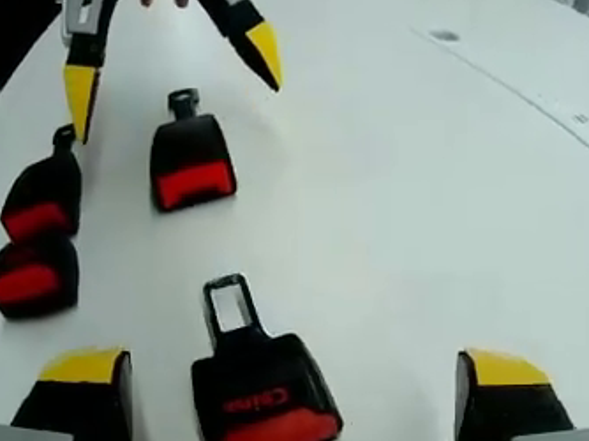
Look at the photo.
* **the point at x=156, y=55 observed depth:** 412mm.
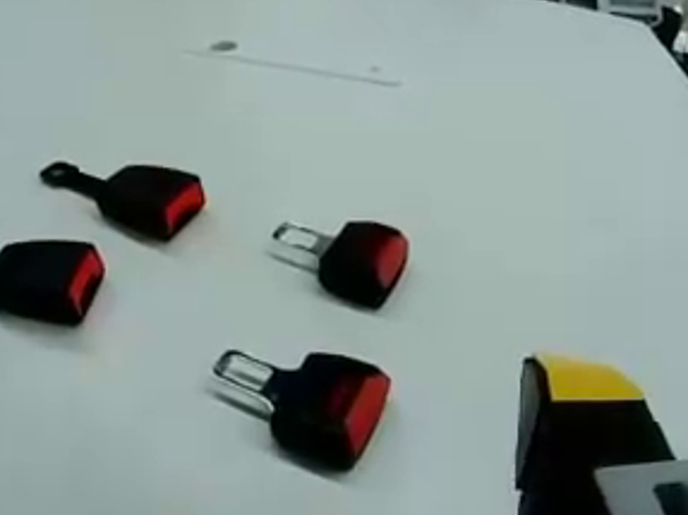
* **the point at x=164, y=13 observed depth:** 764mm.
